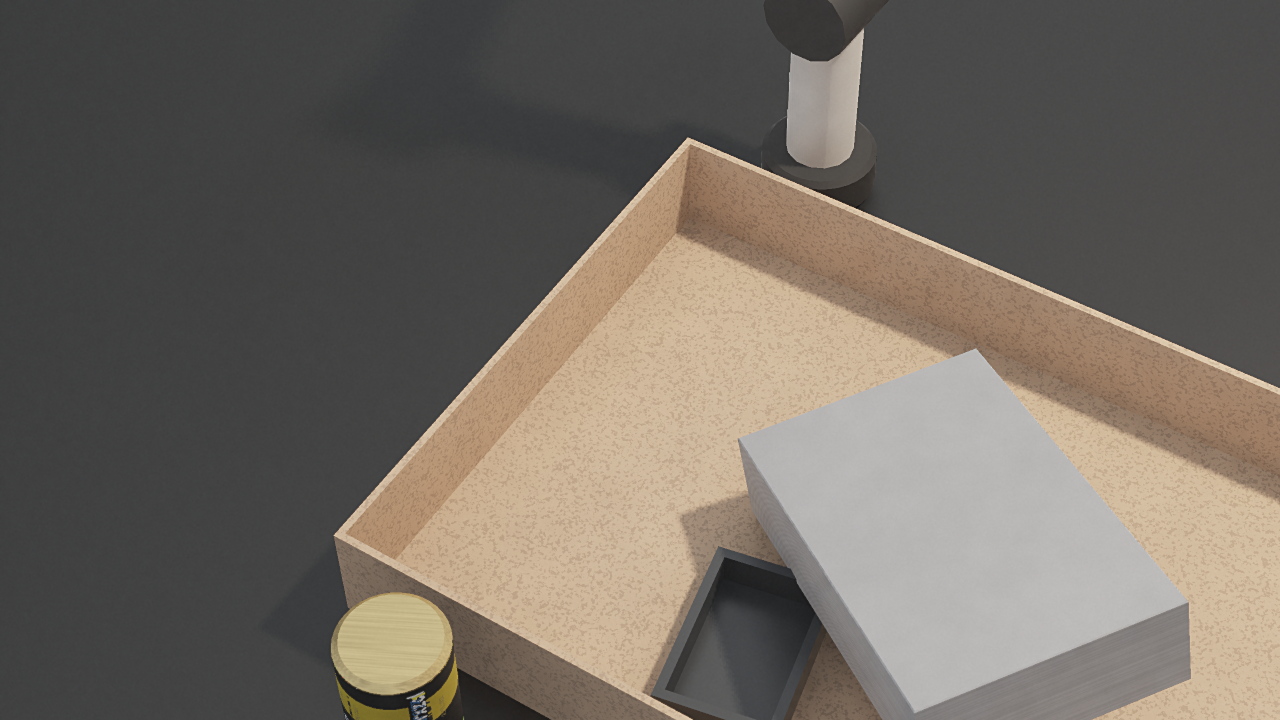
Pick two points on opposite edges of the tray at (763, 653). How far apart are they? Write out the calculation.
True span ~ 8.1 cm
Edge pixels: (685, 618), (808, 674)
Span in pixels = sqrt((808 - 685)**2 + (674 - 618)**2) = 135 px
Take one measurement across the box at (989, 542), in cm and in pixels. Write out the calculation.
True span ~ 17.2 cm
Edge pixels: (833, 640), (1087, 481)
Span in pixels = sqrt((1087 - 833)**2 + (640 - 481)**2) = 300 px
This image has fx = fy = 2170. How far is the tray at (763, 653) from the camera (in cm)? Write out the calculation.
Depth = focal length * true span / span in pixels = 2170 * 8.1 / 135 = 130.2 cm
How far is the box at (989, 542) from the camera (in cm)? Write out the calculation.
Depth = focal length * true span / span in pixels = 2170 * 17.2 / 300 = 124.4 cm
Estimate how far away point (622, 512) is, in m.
1.379
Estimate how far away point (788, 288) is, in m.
1.503
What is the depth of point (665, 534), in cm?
136.7
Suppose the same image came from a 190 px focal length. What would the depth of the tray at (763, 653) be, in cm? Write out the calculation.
Depth = focal length * true span / span in pixels = 190 * 8.1 / 135 = 11.4 cm
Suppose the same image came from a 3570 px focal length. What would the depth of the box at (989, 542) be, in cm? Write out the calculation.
Depth = focal length * true span / span in pixels = 3570 * 17.2 / 300 = 204.7 cm
